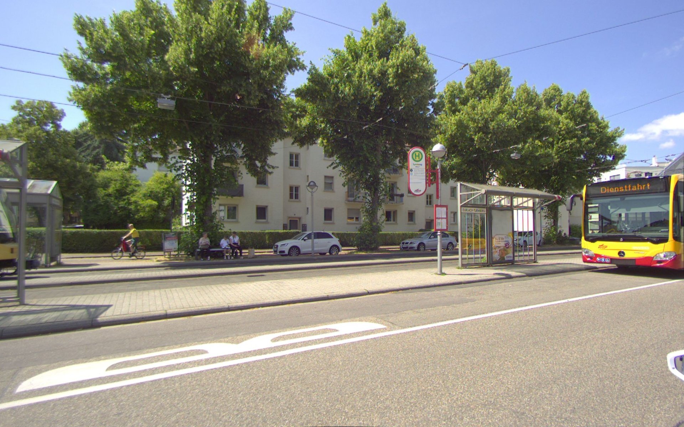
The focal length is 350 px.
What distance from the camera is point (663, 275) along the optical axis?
10077 millimetres

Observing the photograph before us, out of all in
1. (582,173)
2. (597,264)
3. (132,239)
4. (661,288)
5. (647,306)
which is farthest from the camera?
(582,173)

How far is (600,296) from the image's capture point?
7.11 meters

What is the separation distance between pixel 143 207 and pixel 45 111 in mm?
13092

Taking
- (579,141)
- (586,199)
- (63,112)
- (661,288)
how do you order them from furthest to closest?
(63,112) > (579,141) > (586,199) > (661,288)

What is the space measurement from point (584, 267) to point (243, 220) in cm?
2400

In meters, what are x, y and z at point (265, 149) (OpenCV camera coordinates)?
(-4.17, -3.39, 18.50)

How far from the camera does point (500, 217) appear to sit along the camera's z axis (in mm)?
12554

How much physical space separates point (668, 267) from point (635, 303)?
7794mm

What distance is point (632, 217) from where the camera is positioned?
1314cm

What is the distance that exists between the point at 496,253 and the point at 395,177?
84.1 feet

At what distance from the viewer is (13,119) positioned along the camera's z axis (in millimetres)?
34563

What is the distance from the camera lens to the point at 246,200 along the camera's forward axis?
1161 inches

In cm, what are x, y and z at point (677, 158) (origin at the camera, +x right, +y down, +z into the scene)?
(5675, -940, 5975)

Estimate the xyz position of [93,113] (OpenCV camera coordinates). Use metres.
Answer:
(-10.35, -4.06, 14.45)

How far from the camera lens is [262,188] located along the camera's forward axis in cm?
3022

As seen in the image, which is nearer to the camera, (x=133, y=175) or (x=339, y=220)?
(x=339, y=220)

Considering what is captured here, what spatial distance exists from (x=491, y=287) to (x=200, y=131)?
14.1 m

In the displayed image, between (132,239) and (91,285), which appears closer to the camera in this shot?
(91,285)

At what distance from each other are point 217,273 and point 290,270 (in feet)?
7.36

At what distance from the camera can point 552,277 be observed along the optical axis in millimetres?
9874

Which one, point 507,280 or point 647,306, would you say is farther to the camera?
point 507,280

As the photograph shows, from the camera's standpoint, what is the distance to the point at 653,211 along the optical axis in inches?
453
